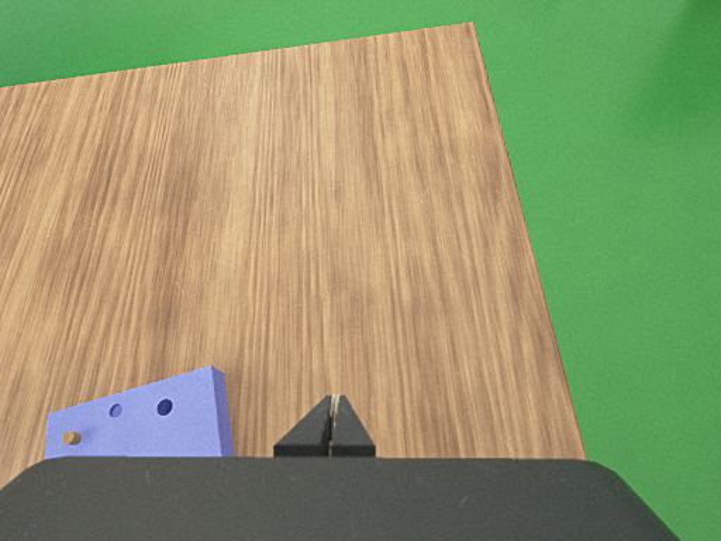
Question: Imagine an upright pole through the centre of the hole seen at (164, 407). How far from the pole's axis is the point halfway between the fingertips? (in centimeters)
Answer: 12

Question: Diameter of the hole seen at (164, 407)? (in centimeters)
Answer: 1

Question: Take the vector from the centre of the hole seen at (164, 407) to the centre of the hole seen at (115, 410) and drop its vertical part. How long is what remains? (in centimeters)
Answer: 3

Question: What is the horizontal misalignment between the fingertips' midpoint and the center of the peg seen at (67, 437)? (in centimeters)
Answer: 17

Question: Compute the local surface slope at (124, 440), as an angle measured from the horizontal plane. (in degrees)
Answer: 0

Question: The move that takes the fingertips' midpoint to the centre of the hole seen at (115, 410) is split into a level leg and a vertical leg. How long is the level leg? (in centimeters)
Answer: 15

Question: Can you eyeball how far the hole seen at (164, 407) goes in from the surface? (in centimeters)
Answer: 1

